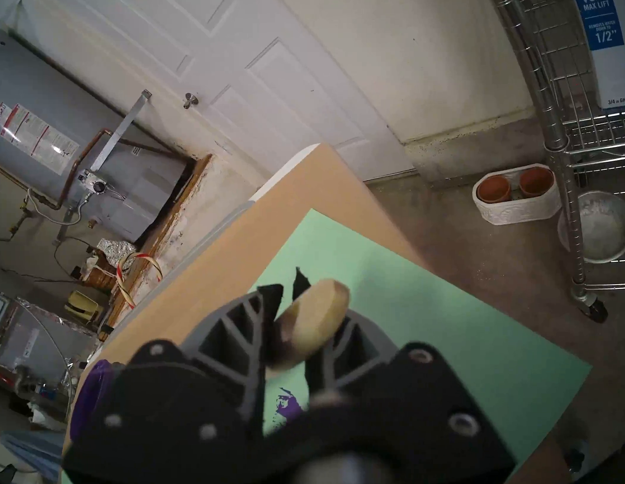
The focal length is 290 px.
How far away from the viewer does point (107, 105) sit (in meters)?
1.461

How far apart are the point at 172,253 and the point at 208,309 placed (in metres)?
1.288

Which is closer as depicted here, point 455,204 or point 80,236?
point 455,204

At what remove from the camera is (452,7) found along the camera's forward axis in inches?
22.84

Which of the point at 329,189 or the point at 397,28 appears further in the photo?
the point at 397,28

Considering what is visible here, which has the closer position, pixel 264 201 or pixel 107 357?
pixel 264 201

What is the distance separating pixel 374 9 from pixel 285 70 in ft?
1.353

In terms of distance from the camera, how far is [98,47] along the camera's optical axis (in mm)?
1068

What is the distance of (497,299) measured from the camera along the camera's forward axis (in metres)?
0.802

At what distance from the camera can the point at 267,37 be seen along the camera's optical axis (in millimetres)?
861

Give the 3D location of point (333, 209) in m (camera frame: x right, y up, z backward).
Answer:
(0.018, 0.027, -0.242)

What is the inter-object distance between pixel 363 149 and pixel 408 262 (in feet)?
3.771

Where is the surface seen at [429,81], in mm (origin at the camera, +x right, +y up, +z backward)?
(352, 468, -798)

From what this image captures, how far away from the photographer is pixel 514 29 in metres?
0.210

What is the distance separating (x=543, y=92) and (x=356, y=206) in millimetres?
237

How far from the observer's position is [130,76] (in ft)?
3.923

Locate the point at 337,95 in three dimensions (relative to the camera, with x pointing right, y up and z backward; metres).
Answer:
(0.097, 0.530, -0.996)

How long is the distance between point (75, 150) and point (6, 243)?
0.846 meters

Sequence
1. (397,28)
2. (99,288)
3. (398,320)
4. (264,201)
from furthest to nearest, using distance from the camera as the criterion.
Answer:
(99,288) > (397,28) > (264,201) > (398,320)

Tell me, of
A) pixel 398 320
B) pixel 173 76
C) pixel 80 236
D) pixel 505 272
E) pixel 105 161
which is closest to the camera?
pixel 398 320

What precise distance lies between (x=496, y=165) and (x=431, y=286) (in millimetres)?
1010

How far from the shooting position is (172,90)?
1258mm

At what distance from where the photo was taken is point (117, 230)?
1492 millimetres
